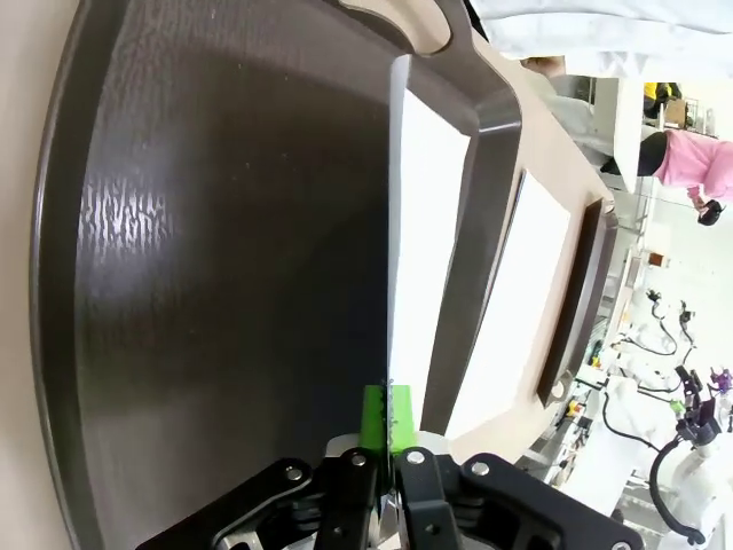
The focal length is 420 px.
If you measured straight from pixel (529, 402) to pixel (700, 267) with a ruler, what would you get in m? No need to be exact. 4.51
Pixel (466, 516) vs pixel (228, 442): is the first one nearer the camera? yes
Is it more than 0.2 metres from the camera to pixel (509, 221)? yes
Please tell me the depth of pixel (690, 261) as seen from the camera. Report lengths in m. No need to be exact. 3.61
